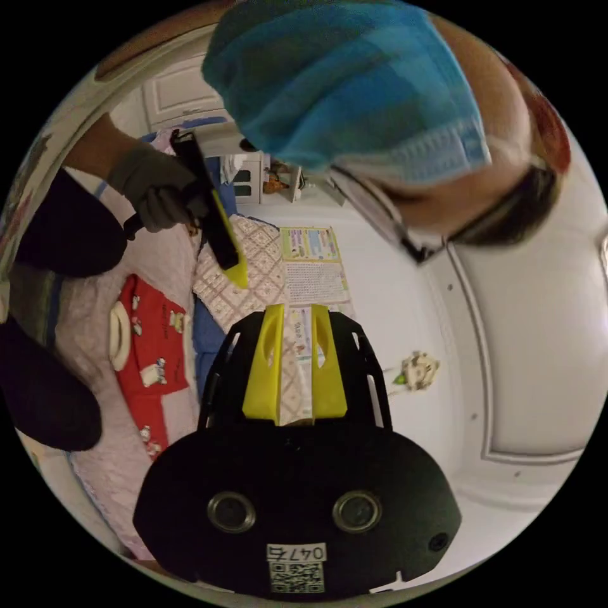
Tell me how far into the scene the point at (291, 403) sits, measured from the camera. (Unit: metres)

1.08 m

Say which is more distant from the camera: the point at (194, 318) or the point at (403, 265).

the point at (403, 265)

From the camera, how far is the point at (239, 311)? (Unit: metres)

1.12 m

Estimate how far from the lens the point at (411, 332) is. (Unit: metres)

1.90 m

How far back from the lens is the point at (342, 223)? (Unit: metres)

2.30 m

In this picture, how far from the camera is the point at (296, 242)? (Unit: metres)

2.03 m

